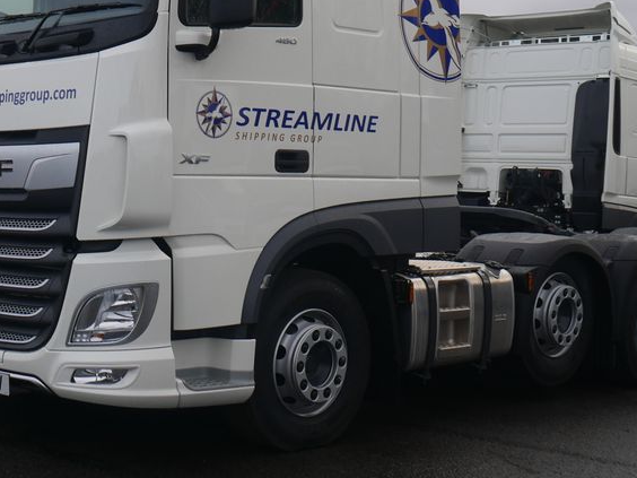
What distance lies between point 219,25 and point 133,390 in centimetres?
175

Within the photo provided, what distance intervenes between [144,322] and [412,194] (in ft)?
6.87

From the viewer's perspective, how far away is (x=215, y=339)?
564 cm

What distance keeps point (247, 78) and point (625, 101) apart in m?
8.23

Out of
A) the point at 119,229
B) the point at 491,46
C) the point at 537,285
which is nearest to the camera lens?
the point at 119,229

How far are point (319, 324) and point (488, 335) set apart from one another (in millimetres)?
1642

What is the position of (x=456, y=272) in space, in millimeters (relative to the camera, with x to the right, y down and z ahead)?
(850, 205, 7365)

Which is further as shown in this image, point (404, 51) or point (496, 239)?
point (496, 239)

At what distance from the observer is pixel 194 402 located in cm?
553

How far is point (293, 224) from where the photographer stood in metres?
5.99

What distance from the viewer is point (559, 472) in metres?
6.37

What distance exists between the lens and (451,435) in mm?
7134

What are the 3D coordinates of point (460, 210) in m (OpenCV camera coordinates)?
(0.90, -0.19, 7.58)

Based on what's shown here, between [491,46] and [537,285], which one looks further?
[491,46]

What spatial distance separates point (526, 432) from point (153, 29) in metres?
3.58

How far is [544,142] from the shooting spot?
1333cm

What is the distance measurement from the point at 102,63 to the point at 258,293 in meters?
1.37

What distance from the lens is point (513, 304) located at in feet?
25.2

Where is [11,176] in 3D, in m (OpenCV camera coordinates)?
(-1.51, -0.30, 5.54)

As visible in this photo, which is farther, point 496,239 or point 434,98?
point 496,239

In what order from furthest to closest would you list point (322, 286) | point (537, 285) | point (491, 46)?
point (491, 46), point (537, 285), point (322, 286)

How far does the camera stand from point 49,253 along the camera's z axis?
5.46 m

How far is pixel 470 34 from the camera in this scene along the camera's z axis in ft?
45.9
